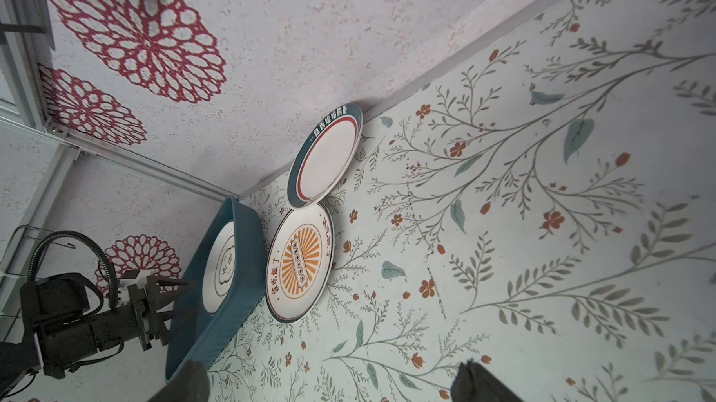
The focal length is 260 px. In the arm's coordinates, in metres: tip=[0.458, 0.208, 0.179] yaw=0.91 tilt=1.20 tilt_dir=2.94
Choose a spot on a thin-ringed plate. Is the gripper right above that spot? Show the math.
Thin-ringed plate: at (325, 155)
Where the gripper would land: (502, 381)
Gap right in the image ≈ -0.176 m
Gap up in the image ≈ 0.316 m
Image right, in the arm's axes = (cos(yaw), sin(yaw)) = (cos(0.91), sin(0.91)) = (0.614, 0.790)
Image up, in the arm's axes = (-sin(yaw), cos(yaw)) = (-0.790, 0.614)
Move = gap right × image right + gap up × image up = -0.176 × (0.614, 0.790) + 0.316 × (-0.790, 0.614) = (-0.358, 0.055) m
Goal = tip + move = (0.458, 0.208) + (-0.358, 0.055) = (0.100, 0.263) m
Distance to move = √((-0.358)² + 0.055²) = 0.362 m
Lined up (within 0.02 m)? 0.362 ≥ 0.02, so no
